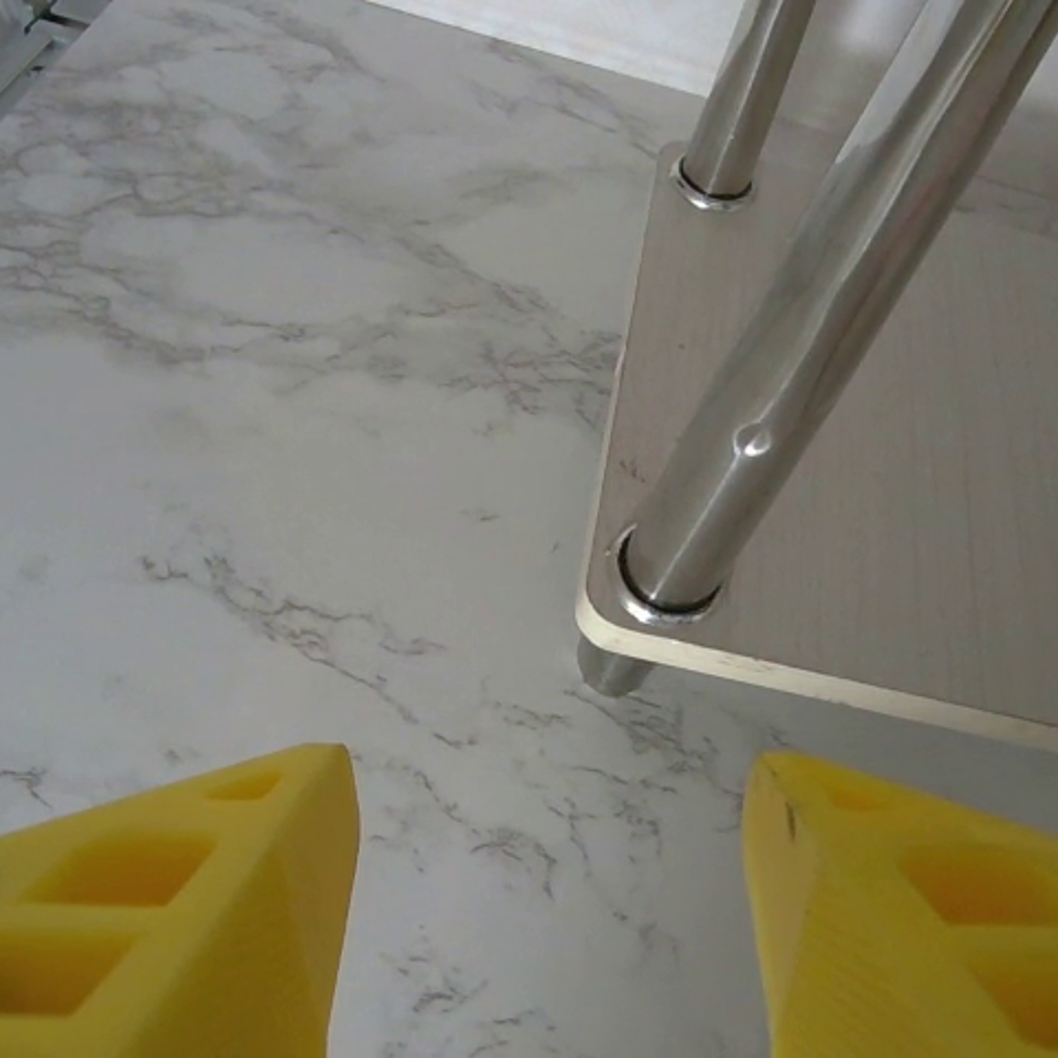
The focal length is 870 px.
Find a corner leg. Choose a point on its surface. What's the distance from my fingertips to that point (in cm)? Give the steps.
Where the fingertips would meet: pixel (554, 794), depth ≈ 9.5 cm
Corner leg: pixel (770, 375), depth ≈ 14.7 cm
Forward = object depth − fingertip depth = 14.7 − 9.5 = 5.2 cm
Right of the fingertips ≈ 3.7 cm
Down from the fingertips ≈ -5.5 cm
Straight-line distance = √(forward² + right² + down²) = √(5.2² + 3.7² + (-5.5)²) = 8.4 cm
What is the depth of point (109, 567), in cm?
26.8
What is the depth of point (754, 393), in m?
0.15
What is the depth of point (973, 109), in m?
0.10
